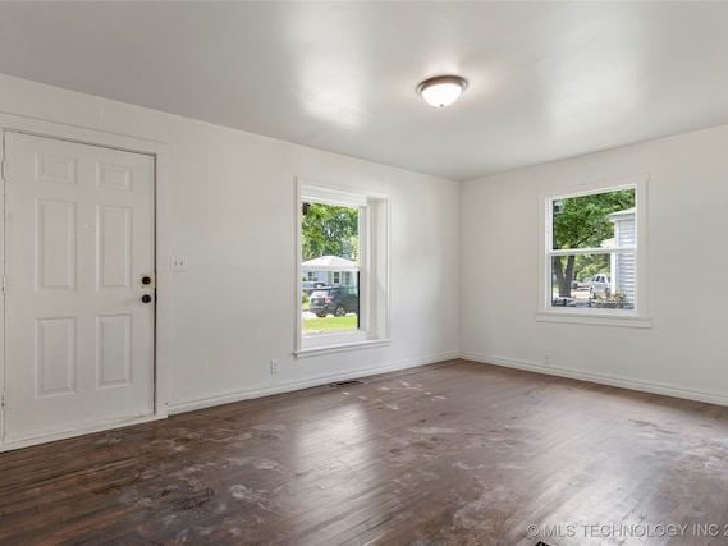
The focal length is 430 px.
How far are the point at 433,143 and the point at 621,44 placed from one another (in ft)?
6.66

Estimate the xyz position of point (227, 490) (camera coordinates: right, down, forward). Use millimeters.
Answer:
(-755, 1196, 2360)

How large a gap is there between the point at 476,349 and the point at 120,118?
16.2ft

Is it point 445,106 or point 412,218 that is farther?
point 412,218

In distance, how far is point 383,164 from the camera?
17.3 feet

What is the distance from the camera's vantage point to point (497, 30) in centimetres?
248

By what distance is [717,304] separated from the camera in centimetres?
405

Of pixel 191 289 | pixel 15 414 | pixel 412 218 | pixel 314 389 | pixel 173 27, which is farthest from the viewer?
pixel 412 218

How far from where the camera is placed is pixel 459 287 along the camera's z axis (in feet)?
20.4

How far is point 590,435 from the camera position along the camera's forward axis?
10.7 feet

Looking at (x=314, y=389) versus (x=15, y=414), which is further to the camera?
(x=314, y=389)

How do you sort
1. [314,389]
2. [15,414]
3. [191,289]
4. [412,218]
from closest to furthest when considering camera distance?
[15,414] < [191,289] < [314,389] < [412,218]

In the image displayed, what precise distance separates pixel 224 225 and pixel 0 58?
1.87 meters

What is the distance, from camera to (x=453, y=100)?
315 cm

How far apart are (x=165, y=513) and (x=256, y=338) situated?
208 centimetres

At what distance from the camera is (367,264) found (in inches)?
211

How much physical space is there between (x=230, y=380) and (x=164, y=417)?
0.64 meters

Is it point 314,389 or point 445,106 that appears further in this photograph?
point 314,389

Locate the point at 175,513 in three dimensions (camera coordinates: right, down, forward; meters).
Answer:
(-0.94, 1.20, 2.13)

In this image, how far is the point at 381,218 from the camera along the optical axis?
5.36 meters

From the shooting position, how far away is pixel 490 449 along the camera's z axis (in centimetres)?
296

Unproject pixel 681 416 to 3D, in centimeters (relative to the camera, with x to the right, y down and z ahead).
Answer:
(264, 119, 369)

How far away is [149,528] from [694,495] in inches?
111
